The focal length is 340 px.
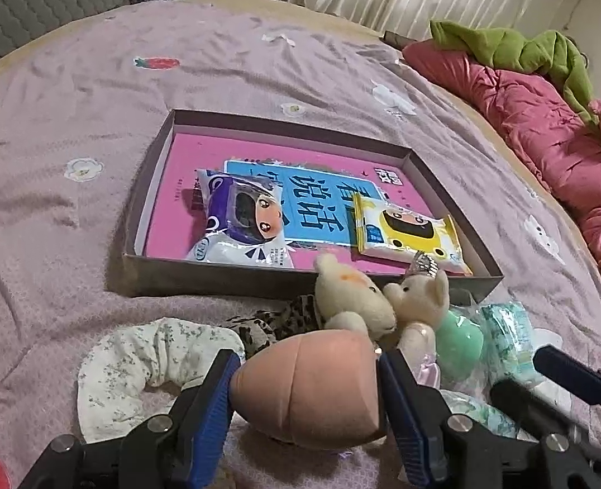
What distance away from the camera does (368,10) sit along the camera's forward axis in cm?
227.5

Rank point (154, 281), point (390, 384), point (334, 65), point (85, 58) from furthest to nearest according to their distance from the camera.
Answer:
point (334, 65) > point (85, 58) > point (154, 281) > point (390, 384)

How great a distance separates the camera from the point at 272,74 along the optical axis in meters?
0.53

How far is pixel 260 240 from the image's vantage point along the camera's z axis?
233 mm

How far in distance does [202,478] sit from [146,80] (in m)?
0.50

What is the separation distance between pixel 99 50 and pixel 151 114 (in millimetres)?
270

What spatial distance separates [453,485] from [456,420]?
1.8 cm

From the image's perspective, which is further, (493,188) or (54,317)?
(493,188)

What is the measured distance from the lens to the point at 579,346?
29.4 centimetres

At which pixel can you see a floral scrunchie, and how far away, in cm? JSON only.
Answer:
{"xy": [147, 365], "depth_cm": 16.1}

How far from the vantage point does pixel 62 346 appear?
6.21 inches

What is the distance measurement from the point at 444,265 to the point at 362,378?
22.2 cm

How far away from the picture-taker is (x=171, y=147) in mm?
328

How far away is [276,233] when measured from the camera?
243 millimetres

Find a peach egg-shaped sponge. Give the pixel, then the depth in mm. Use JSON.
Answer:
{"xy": [309, 388], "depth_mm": 92}

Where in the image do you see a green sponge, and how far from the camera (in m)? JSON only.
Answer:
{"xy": [461, 336], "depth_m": 0.218}

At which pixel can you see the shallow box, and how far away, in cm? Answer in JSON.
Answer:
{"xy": [259, 279], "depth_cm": 20.8}

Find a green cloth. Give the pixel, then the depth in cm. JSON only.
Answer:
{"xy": [527, 51], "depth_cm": 82.1}

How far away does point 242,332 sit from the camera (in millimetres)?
178

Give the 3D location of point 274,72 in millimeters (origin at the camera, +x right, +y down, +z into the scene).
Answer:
(-46, -294, 535)

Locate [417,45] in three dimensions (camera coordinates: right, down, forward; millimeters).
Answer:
(398, -702, 1004)

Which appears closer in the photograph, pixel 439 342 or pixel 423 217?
pixel 439 342

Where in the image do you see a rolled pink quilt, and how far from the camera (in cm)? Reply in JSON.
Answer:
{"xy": [594, 191], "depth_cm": 58.1}
